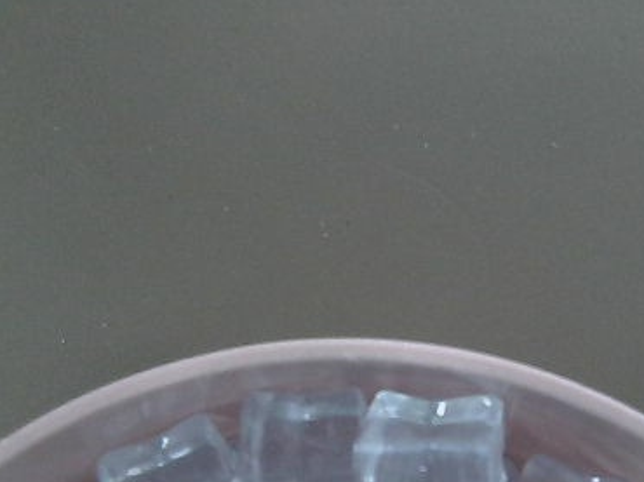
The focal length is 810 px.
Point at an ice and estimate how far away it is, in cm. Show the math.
Pixel: (425, 455)
Opposite edges: (358, 467), (504, 472)
Apparent span = sqrt((504 - 358)^2 + (472 - 467)^2) = 146 px
True span ≈ 2.6 cm
Depth = focal length * true span / apparent span = 810 * 2.6 / 146 = 14.4 cm
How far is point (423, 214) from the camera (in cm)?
22.9
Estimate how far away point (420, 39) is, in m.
0.23
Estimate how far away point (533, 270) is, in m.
0.23
